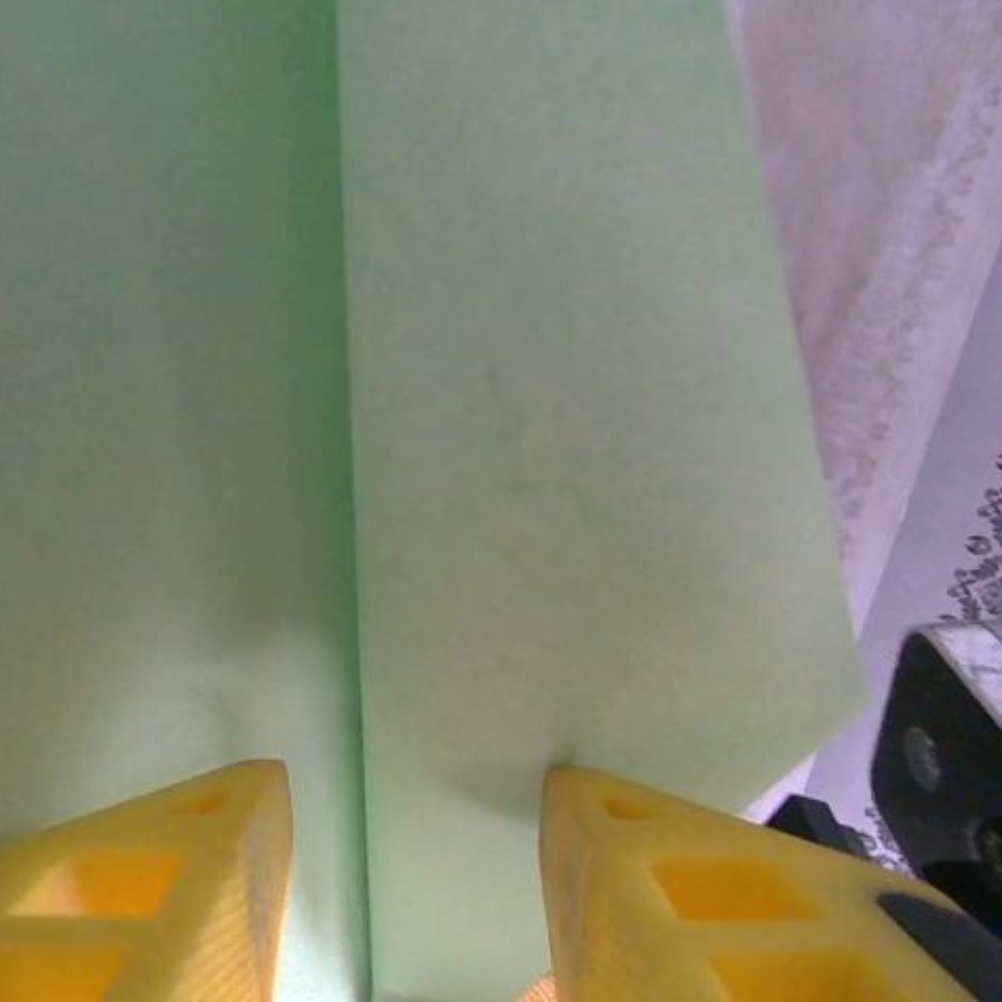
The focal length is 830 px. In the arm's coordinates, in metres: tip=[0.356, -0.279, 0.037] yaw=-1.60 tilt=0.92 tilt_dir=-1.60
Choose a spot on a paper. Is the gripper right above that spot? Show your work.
Paper: pixel (551, 412)
Going straight down, the gripper lands at: (291, 730)
Offset right in the image ~ 0.034 m
Offset up in the image ~ 0.036 m
Image right, in the arm's axes = (cos(yaw), sin(yaw)) = (cos(-1.60), sin(-1.60)) = (-0.029, -1.000)
Image up, in the arm's axes = (-sin(yaw), cos(yaw)) = (1.000, -0.029)
Move = offset right * image right + offset up * image up = 0.034 * (-0.029, -1.000) + 0.036 * (1.000, -0.029) = (0.035, -0.035) m
New position = tip + move = (0.356, -0.279) + (0.035, -0.035) = (0.391, -0.314) m
Distance to move = sqrt(0.035**2 + (-0.035)**2) = 0.049 m
Lined up (within 0.02 m)? 0.049 >= 0.02, so no
